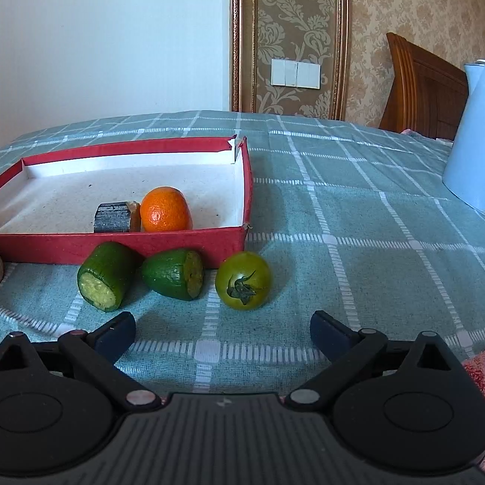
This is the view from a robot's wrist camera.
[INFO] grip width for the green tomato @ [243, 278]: 3.1 cm
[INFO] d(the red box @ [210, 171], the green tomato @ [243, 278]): 19.8 cm
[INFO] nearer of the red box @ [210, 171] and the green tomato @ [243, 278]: the green tomato
